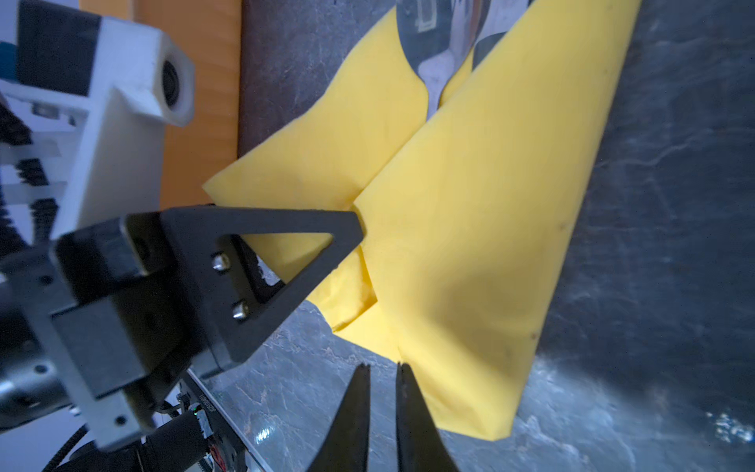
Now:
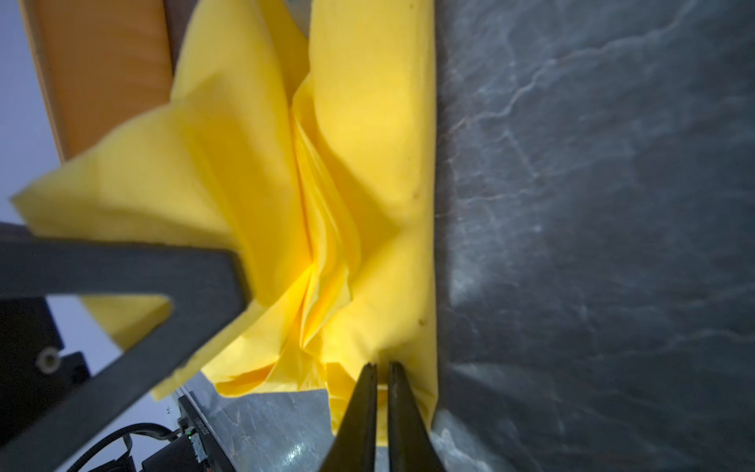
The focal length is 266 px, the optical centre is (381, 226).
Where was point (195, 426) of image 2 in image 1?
[200, 403]
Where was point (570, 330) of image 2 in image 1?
[683, 343]
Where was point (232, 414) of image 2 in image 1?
[256, 393]
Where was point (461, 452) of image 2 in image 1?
[547, 437]
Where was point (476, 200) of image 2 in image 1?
[607, 229]
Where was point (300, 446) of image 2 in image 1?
hidden
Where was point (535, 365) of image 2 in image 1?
[642, 369]
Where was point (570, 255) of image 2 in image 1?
[695, 285]
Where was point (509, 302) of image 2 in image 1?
[625, 316]
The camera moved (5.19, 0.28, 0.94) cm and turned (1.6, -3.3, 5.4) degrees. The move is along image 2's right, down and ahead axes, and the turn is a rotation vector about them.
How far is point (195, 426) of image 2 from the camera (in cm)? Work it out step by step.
In image 1: (200, 403)
Lens distortion: small, but non-square pixels can throw off triangulation
Depth ≈ 37.2 cm
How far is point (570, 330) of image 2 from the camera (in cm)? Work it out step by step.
In image 1: (683, 343)
Lens distortion: small
With the camera's turn undone = (683, 343) rotated by (-1.6, 3.3, -5.4) degrees = (736, 329)
Shift in x = 736 − 570 = 166 px
Pixels from centre = 736 − 381 = 355 px
Depth = (focal length × move right − pixels from centre × move ahead) / shift = (266 × 5.19 − 355 × 0.94) / 166 = (1380.54 − 333.7) / 166 = 1046.84 / 166 = 6.3 cm
